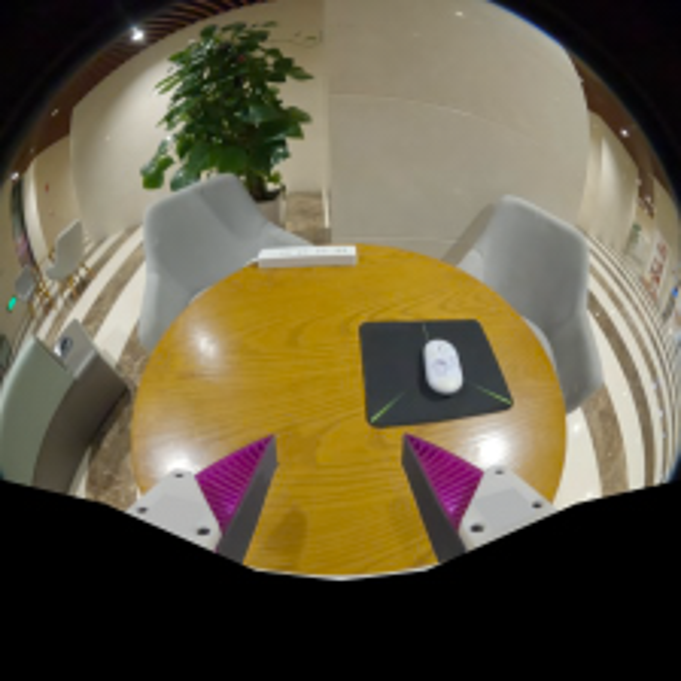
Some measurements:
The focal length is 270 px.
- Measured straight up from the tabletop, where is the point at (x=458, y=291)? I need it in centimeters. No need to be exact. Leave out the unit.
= 0
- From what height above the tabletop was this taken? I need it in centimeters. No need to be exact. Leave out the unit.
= 36
